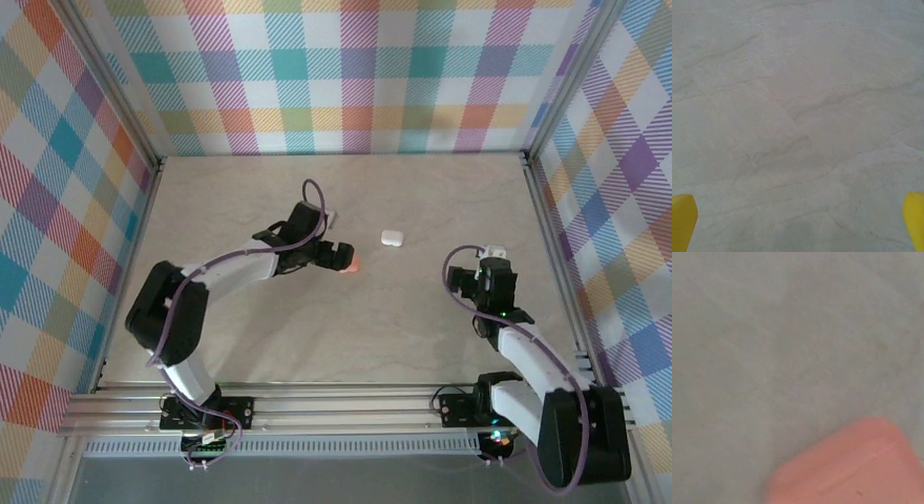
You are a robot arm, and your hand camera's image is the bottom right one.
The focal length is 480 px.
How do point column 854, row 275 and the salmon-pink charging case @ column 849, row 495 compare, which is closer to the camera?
the salmon-pink charging case @ column 849, row 495

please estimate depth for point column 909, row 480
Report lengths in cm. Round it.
17 centimetres

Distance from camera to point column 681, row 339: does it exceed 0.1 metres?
yes

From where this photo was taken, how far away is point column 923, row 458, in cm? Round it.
20 centimetres

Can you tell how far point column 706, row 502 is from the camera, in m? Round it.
0.17 metres

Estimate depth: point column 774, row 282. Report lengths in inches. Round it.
8 inches

